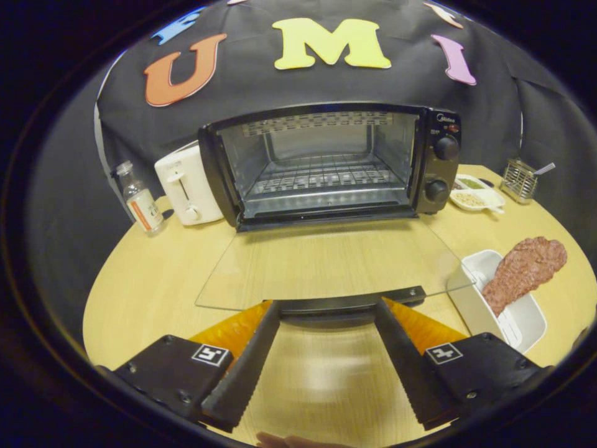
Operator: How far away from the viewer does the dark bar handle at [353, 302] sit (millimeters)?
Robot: 140 mm
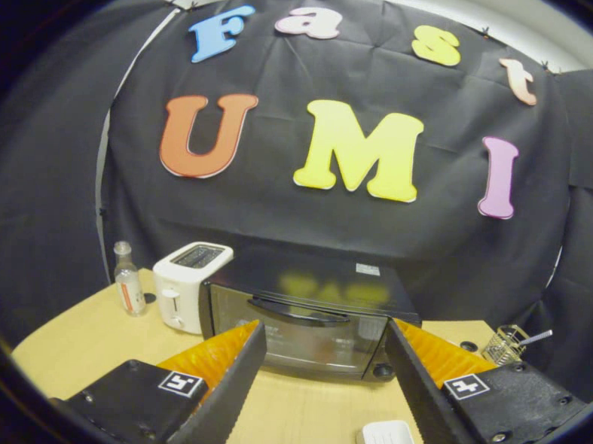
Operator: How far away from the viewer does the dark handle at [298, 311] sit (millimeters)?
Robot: 303 mm
